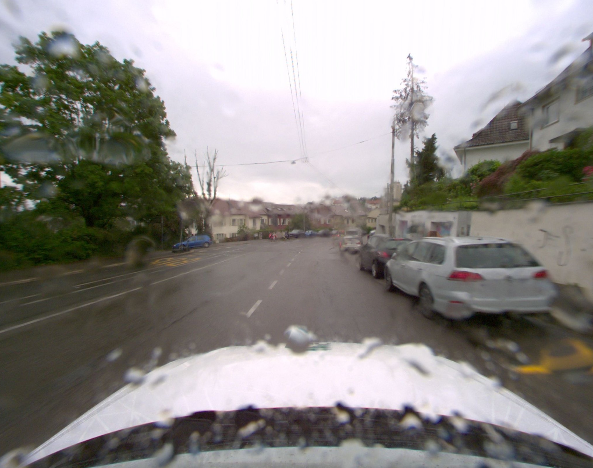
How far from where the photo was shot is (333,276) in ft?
33.9

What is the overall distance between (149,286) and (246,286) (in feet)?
9.45

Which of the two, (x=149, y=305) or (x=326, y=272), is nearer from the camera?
(x=149, y=305)

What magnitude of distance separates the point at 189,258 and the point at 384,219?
19240 millimetres

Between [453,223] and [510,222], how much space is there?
12.7 ft

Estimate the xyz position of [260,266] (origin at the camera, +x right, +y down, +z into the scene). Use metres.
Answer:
(-1.77, 1.57, 14.00)

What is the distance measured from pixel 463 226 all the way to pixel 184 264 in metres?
13.1

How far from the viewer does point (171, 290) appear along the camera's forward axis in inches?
312

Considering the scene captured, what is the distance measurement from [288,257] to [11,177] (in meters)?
15.9

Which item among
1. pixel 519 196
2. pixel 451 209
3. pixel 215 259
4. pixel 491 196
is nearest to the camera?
pixel 519 196

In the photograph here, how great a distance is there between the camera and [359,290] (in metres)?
7.73

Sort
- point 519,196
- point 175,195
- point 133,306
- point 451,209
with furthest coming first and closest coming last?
point 175,195, point 451,209, point 519,196, point 133,306

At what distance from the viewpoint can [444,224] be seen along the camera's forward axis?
14705mm

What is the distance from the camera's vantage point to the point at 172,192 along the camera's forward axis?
18407 mm

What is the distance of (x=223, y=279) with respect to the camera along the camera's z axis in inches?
387

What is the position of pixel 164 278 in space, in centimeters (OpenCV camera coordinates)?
(-457, 153, 992)

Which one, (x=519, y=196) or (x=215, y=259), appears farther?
(x=215, y=259)

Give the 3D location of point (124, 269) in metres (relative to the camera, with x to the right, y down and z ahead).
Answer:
(-7.37, 1.49, 12.33)

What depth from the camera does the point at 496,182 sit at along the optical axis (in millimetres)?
12988

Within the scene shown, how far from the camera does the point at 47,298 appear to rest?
6937mm

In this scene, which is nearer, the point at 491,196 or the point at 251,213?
the point at 491,196

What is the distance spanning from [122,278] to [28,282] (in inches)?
100

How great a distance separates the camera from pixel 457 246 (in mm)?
4587
